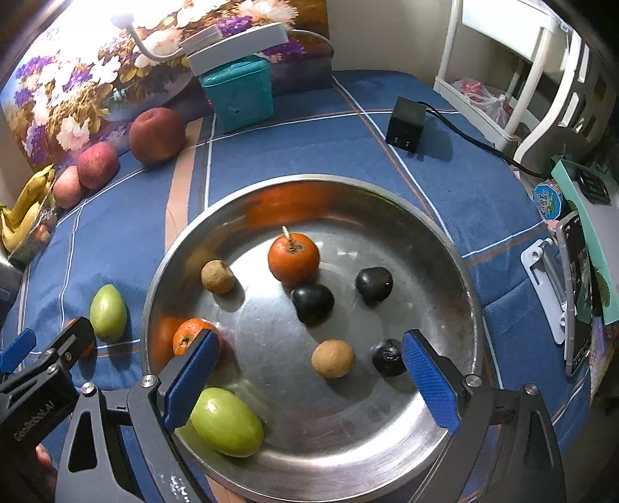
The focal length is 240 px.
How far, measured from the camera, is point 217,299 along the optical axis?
173 mm

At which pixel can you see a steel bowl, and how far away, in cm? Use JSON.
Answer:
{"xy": [445, 240], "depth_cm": 14.7}

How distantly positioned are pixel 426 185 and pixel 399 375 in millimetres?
177

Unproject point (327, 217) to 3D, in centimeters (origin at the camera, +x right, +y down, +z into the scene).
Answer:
(1.5, -3.9, 18.5)

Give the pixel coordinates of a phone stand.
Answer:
(549, 283)

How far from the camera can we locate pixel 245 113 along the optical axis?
23.9 centimetres

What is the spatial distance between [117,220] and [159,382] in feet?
0.802

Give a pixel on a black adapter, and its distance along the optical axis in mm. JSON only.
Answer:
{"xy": [405, 125], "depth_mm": 199}

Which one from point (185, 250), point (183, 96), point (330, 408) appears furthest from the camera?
point (183, 96)

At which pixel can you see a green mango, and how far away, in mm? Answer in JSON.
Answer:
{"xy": [226, 422], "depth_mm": 109}

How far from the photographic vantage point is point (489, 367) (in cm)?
13.7

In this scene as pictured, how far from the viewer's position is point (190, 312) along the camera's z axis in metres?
0.164

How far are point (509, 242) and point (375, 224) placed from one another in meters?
0.155

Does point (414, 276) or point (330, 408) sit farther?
point (414, 276)

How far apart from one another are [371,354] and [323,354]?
3.9 centimetres

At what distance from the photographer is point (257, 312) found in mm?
169

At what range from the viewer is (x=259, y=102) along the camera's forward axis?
0.232m

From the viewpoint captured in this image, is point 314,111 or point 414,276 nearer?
point 414,276

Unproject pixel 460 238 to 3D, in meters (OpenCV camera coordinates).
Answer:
(0.137, -0.024, 0.181)

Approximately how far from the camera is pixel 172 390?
0.211 feet

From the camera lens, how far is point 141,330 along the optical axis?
13.3 cm
